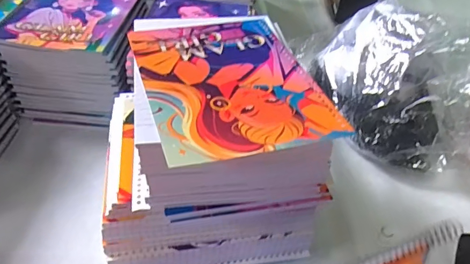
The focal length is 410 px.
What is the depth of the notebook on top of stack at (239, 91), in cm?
36.4
